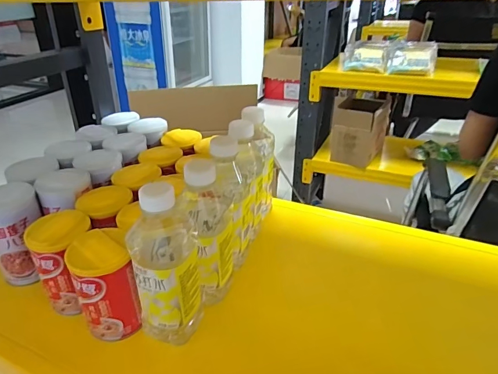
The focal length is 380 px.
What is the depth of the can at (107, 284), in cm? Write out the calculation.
Edges: (90, 230), (119, 340)
Actual size ~ 11.8 cm
Apparent size = sqrt((119 - 90)**2 + (340 - 230)**2) = 114 px
Depth = focal length * actual size / apparent size = 380 * 11.8 / 114 = 39.3 cm
